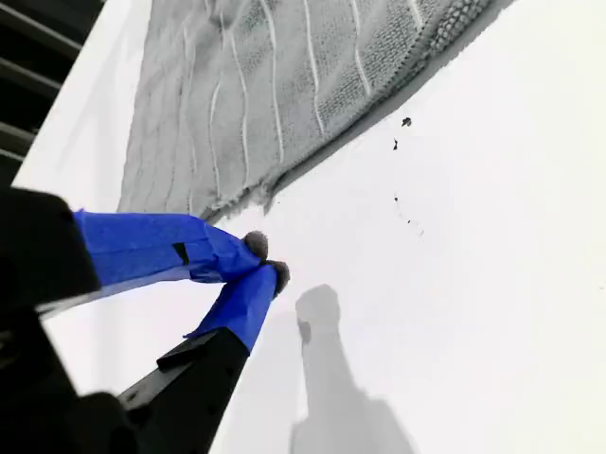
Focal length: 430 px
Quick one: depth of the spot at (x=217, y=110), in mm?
Looks like 256 mm.
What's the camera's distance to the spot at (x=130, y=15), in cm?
The depth is 50.7 cm.
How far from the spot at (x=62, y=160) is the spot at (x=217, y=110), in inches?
My estimate is 15.6 in.
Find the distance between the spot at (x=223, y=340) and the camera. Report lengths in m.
Depth: 0.097 m.
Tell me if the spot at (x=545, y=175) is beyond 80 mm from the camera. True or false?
True
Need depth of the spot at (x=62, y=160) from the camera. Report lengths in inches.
That's 21.8 in.
